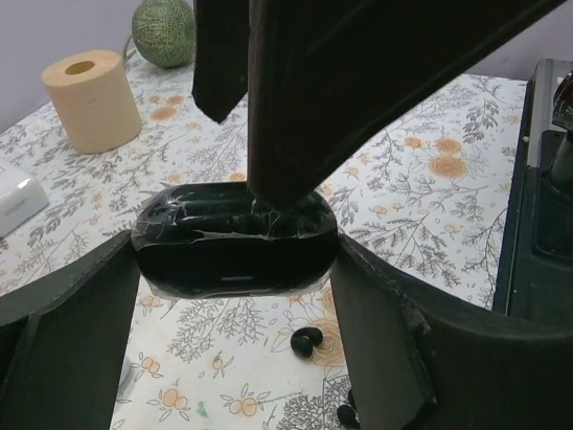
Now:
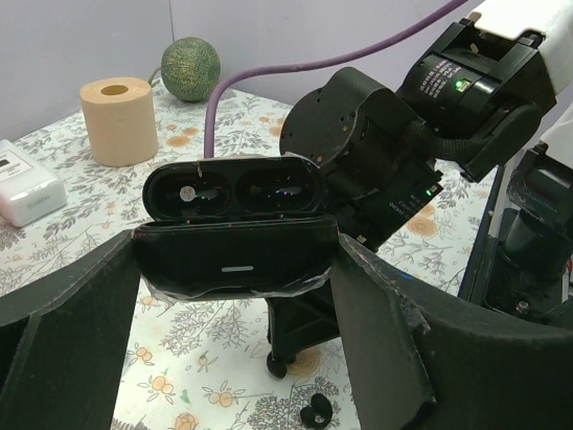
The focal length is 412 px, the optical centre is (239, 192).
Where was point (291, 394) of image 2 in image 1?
[323, 391]
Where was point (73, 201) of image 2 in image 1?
[56, 199]
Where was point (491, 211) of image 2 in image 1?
[527, 137]
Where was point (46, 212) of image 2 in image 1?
[27, 217]
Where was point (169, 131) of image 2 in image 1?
[152, 103]
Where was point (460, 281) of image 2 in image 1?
[503, 226]
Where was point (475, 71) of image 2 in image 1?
moved
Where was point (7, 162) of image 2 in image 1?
out of view
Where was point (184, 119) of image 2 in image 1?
[167, 88]
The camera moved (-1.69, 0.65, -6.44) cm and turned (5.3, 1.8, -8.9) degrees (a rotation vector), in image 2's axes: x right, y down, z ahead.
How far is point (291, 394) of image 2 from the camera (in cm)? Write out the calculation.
Same point in image 1: (323, 391)
Lens distortion: small
With the camera's turn undone = (323, 391) rotated by (-5.3, -1.8, 8.9) degrees = (277, 449)
Shift in y = 449 − 394 = 55 px
Pixels from centre = 449 − 192 = 257 px
Depth = (focal length × move down − pixels from centre × move ahead) / shift = (412 × 0.65 − 257 × (-6.44)) / 55 = (267.8 − (-1655.08)) / 55 = 1922.88 / 55 = 35.0 cm
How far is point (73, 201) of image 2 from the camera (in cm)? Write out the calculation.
Same point in image 1: (56, 199)
Lens distortion: small
With the camera's turn undone = (56, 199) rotated by (-5.3, -1.8, 8.9) degrees = (38, 208)
Shift in x = 38 − 73 = -35 px
Pixels from centre = 38 − 239 = -201 px
Depth = (focal length × move right − pixels from centre × move ahead) / shift = (412 × (-1.69) − (-201) × (-6.44)) / (-35) = (-696.28 − 1294.44) / (-35) = -1990.72 / (-35) = 56.9 cm
